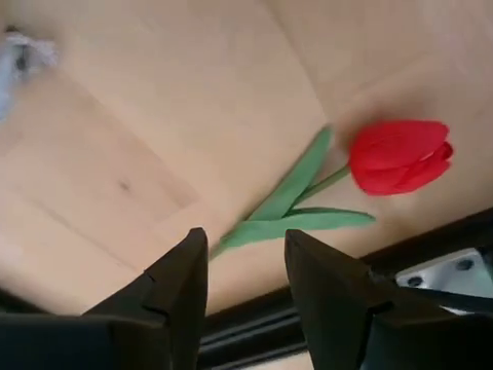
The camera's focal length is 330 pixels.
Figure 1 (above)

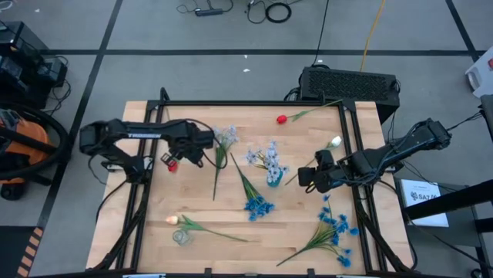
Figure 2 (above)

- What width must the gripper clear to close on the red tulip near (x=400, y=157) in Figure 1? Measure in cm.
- about 5.0 centimetres
